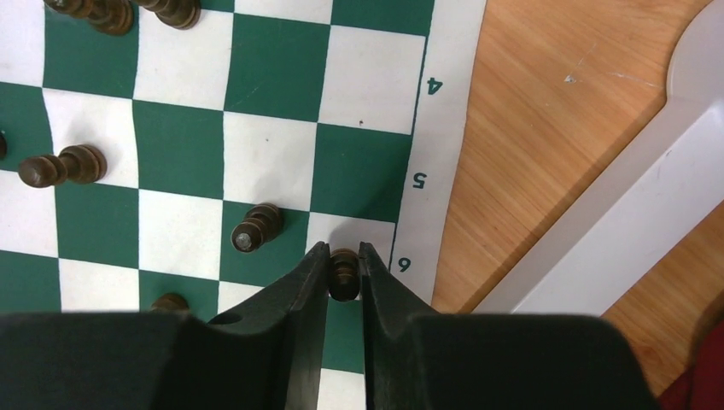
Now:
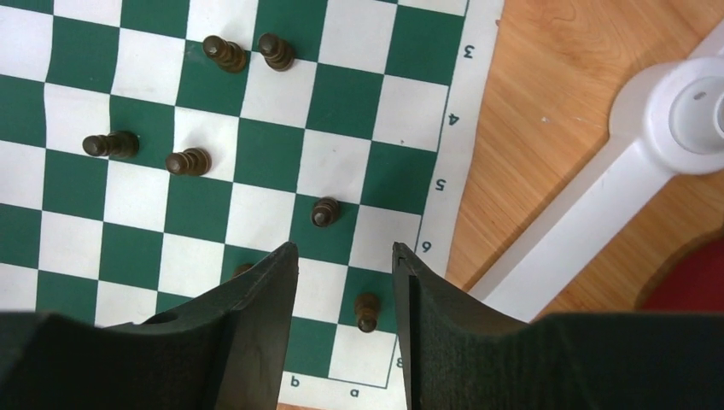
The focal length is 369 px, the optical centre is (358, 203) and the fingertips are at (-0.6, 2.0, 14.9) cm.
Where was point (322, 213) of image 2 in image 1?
[246, 234]
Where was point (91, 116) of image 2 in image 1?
out of view
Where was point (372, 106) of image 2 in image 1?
[316, 73]
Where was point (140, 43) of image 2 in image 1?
out of view
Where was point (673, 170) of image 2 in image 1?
out of view
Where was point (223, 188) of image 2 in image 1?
[126, 197]
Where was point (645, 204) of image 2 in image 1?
[720, 201]
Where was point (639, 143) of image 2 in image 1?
[720, 110]
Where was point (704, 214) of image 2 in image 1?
out of view
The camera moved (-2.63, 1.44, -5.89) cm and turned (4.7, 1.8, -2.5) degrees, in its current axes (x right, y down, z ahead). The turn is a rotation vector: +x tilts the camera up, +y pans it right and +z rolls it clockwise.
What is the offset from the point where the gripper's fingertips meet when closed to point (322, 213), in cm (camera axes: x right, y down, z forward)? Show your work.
In image 1: (246, 234)
Lens distortion: small
Without the rotation = (246, 234) rotated by (-4.7, -1.8, 2.5) degrees = (230, 260)
Parallax in x = 230 - 322 = -92 px
Pixels from centre = 230 - 358 = -128 px
Depth = (focal length × move right - pixels from centre × move ahead) / parallax = (369 × (-2.63) - (-128) × (-5.89)) / (-92) = (-970.47 - 753.92) / (-92) = -1724.39 / (-92) = 18.7 cm
Right of the camera = (x - centre x) × depth / focal length = (322 - 358) × 18.7 / 369 = -1.8 cm
Down from the camera = (y - centre y) × depth / focal length = (213 - 203) × 18.7 / 369 = 0.5 cm
Offset = (right, down, depth) - fingertips = (-1.8, 0.5, 18.7) - (-0.6, 2.0, 14.9) = (-1.2, -1.5, 3.8) cm
Would closing now pinch that exact spot? no
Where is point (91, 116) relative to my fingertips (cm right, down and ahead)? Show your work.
In image 1: out of view, so can't triangulate
Depth by eye ≈ 20.7 cm
Right of the camera ≈ -15.2 cm
Down from the camera ≈ -4.9 cm
Offset = (right, down, depth) - fingertips = (-15.2, -4.9, 20.7) - (-0.6, 2.0, 14.9) = (-14.6, -6.9, 5.8) cm
Would closing now pinch that exact spot? no
